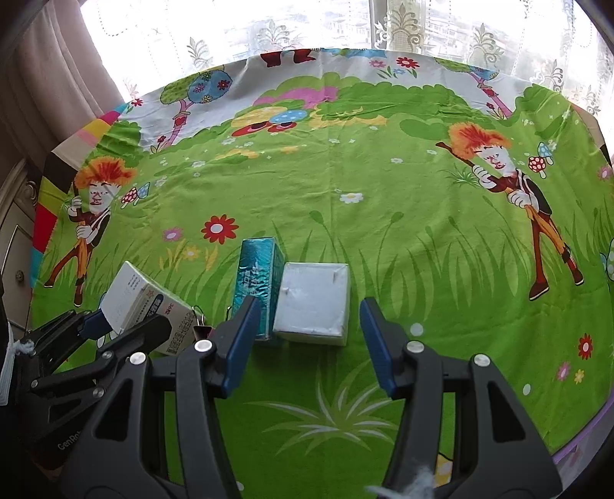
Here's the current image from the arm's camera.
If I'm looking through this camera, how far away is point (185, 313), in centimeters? Roughly 14.7 centimeters from the viewpoint.
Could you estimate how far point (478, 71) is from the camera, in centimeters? Around 30.2 centimeters.
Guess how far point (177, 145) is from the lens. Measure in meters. About 0.331 meters from the camera.
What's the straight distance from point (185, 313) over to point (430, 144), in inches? It's about 12.0 inches.
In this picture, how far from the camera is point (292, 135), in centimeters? I'd estimate 28.2 centimeters.
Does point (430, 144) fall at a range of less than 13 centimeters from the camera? No.
